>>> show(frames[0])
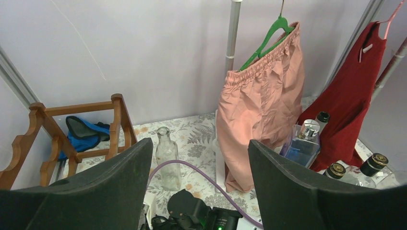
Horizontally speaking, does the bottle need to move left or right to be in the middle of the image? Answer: left
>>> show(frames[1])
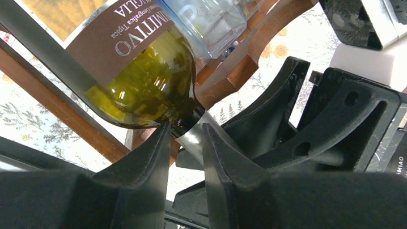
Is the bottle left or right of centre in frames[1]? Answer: left
